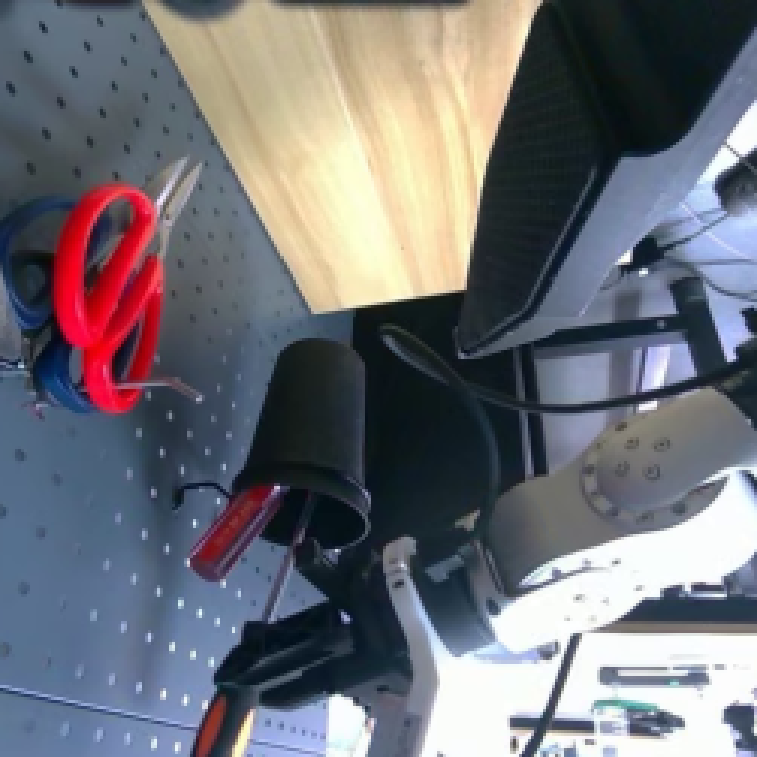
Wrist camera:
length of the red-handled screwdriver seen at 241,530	0.060 metres
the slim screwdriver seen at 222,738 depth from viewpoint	0.295 metres
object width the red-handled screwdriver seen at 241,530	0.022 metres
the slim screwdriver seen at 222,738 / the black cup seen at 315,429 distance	0.160 metres
